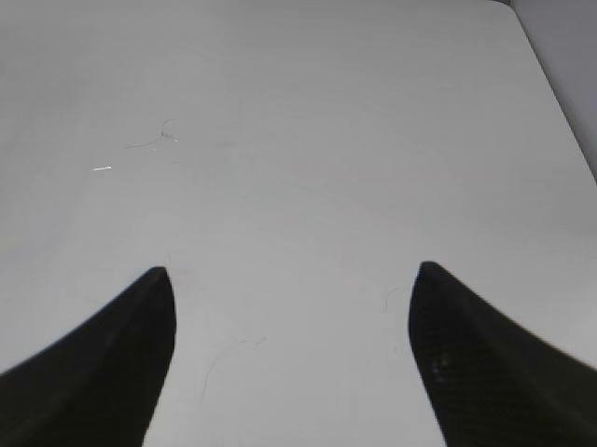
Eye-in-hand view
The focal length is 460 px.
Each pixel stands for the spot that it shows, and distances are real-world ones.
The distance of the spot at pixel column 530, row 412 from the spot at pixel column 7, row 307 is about 0.366 m.
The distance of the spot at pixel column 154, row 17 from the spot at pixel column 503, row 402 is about 0.603 m.
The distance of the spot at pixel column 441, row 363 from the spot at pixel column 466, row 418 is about 0.014 m.
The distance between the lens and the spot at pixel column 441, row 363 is 0.102 m.
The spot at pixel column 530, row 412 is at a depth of 0.067 m.
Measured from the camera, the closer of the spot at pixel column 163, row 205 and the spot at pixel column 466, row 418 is the spot at pixel column 466, row 418.
